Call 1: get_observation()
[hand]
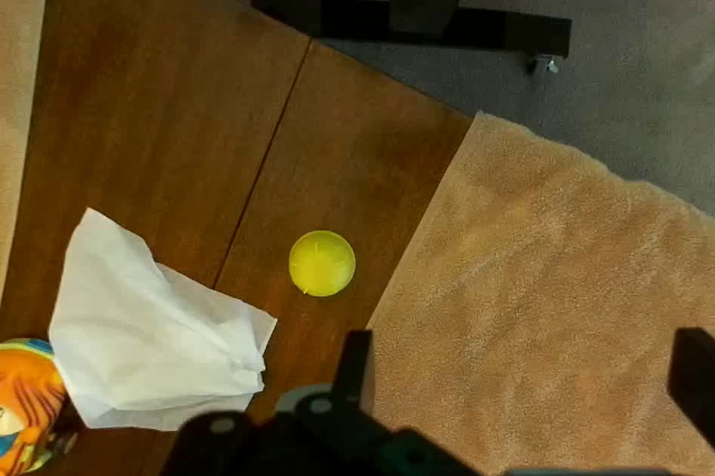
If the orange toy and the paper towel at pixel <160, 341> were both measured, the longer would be the paper towel.
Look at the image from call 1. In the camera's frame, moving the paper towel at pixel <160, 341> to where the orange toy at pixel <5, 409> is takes 0.11 m left, 0.05 m down and 0.05 m back.
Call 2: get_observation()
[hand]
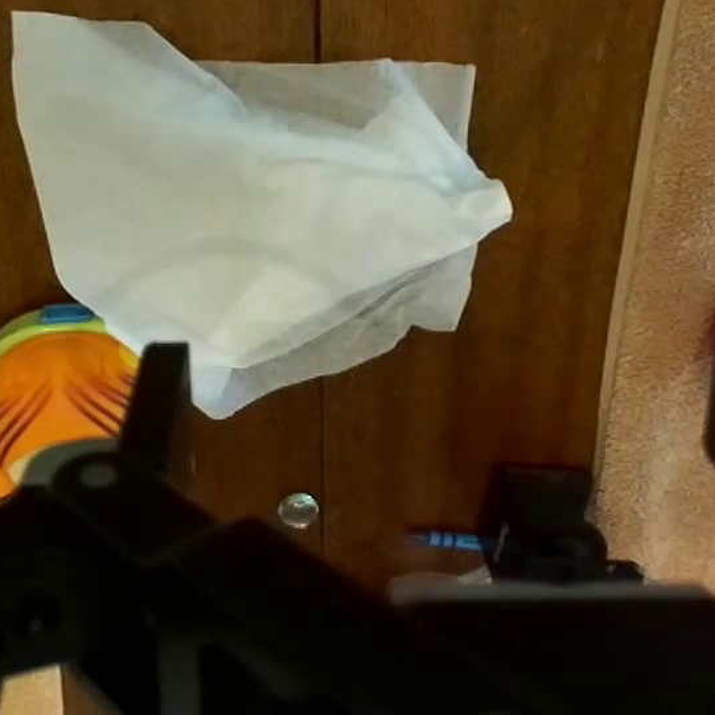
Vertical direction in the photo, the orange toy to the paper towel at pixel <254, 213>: up.
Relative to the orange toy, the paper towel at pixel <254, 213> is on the right in the image.
